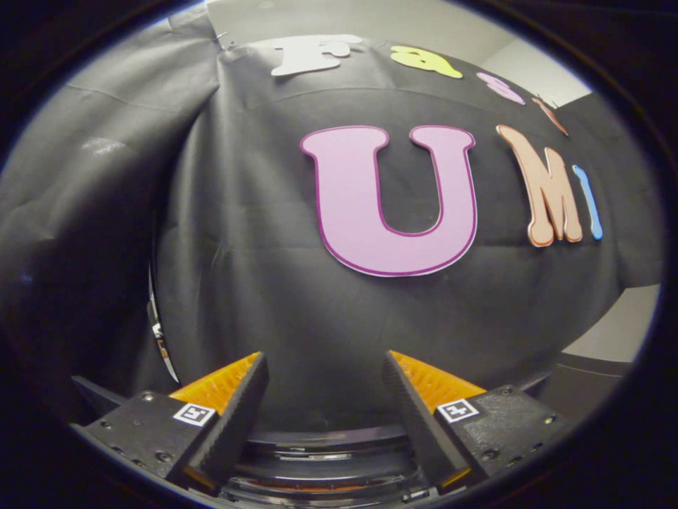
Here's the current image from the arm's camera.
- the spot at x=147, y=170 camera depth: 8.2 inches.
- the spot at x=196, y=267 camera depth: 10.8 inches.
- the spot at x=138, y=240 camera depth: 8.8 inches.
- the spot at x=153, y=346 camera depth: 9.3 inches.
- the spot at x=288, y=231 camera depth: 14.4 inches.
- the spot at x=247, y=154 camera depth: 15.1 inches.
